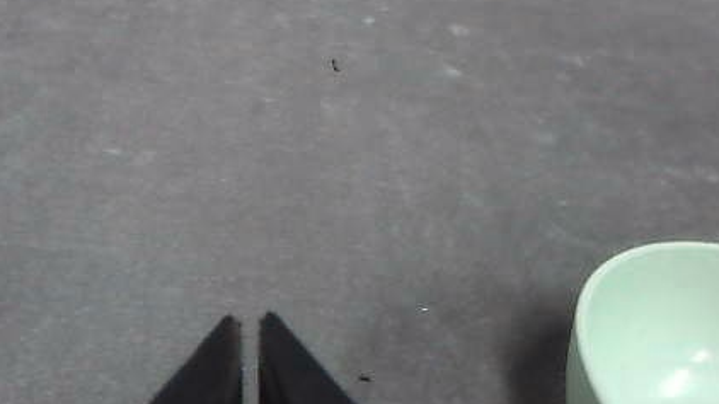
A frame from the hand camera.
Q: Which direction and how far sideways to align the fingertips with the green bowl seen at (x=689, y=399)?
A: 15.5 centimeters to the right
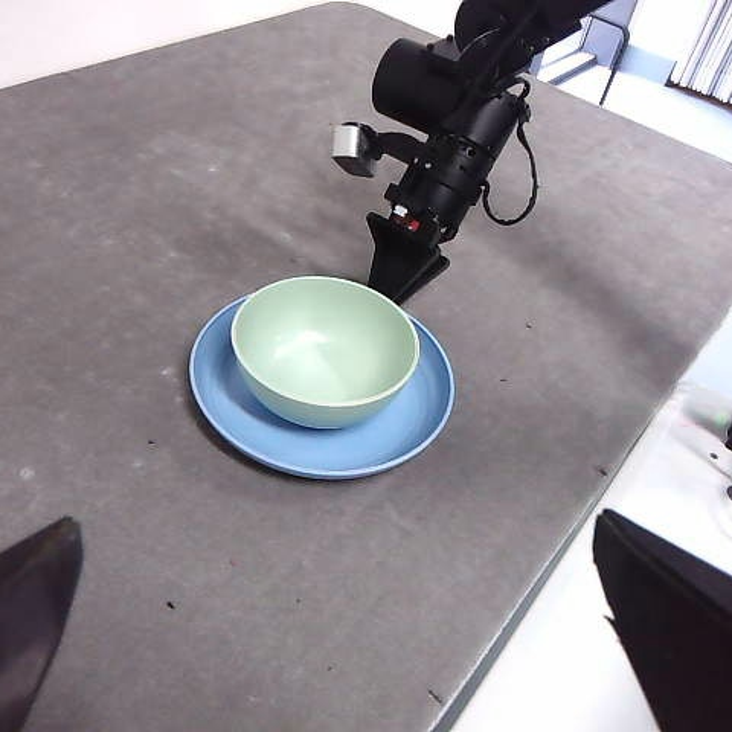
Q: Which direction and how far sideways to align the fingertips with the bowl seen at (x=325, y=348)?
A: 1.4 centimeters to the left
